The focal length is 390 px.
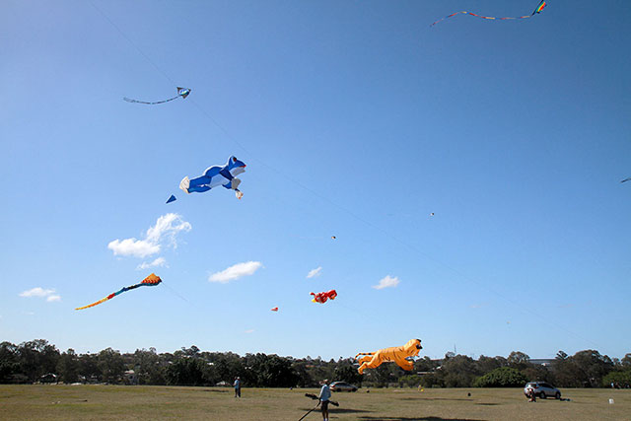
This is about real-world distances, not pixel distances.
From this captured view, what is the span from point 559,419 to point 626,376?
59.7 meters

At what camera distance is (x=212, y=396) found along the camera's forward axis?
2966 centimetres

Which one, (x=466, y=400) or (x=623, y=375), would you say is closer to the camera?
(x=466, y=400)

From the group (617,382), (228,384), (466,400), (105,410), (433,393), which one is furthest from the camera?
(228,384)

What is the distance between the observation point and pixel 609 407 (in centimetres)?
2370

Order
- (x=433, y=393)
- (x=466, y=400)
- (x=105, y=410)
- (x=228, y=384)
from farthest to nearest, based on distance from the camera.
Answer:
(x=228, y=384) > (x=433, y=393) > (x=466, y=400) > (x=105, y=410)

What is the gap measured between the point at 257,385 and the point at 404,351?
42766 millimetres

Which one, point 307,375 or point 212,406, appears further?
point 307,375

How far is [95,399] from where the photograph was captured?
2439 centimetres

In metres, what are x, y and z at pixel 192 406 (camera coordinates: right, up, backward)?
(-6.55, -10.47, -20.91)

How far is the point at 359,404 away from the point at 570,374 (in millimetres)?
71431

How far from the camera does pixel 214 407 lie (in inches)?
807

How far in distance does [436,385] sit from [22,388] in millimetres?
57319

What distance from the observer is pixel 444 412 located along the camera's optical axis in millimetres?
19938

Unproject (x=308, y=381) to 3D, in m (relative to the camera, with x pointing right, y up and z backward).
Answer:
(-1.33, -30.66, -70.44)

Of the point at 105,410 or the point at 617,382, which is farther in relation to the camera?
the point at 617,382

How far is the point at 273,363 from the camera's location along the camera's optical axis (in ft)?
200

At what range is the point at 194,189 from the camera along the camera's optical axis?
58.9 feet

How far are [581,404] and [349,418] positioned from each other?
19341 millimetres

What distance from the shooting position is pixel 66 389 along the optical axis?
35.3 m

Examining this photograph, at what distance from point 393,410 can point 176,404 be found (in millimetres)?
11965

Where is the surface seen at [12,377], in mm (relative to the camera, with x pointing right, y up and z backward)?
(-48022, -26393, -62062)

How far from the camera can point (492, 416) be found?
18188mm
